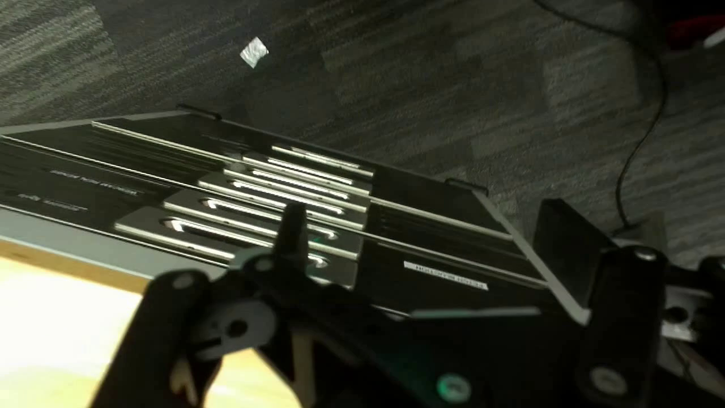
Input: Is the gap between the camera and pixel (559, 26) smaller than 200 centimeters? (Y/N)
Output: Y.
Input: In this image, which is closer: pixel (567, 228) or pixel (708, 183)? Tell me briefly.
Output: That would be pixel (567, 228).
Input: If I'm looking through this camera, how far away is pixel (642, 150)? Tell me briefly.
Output: Close to 107 centimeters.
Input: Checking: how far is pixel (186, 40) from my camera right now? Tell me briefly.
Output: I'd estimate 105 centimeters.
